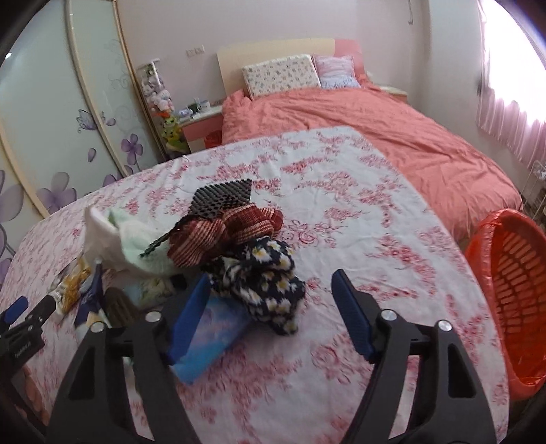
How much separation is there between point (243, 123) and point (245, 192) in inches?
43.28

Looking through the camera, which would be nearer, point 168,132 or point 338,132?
point 338,132

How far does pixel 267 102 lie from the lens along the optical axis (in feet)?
4.79

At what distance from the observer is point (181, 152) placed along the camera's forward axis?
1.98 metres

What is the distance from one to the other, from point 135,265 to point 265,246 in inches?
4.31

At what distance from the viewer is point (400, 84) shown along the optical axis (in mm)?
1872

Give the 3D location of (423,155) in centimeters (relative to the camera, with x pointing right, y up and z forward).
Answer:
(66.3, 29.4, 70.9)

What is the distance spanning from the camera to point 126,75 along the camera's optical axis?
127.8cm

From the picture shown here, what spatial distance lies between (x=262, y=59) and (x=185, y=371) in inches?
85.81

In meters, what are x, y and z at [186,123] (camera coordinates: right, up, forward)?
(-0.768, 0.893, 1.626)

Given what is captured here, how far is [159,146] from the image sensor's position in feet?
6.57

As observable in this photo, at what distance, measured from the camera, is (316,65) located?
5.122 ft

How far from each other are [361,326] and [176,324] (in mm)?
74

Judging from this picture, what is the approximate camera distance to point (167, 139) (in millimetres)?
1879

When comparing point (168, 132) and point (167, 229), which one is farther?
point (168, 132)

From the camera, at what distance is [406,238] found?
0.17 meters

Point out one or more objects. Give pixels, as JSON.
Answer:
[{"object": "orange basket", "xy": [512, 293]}]

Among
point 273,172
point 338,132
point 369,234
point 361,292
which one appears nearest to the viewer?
point 361,292
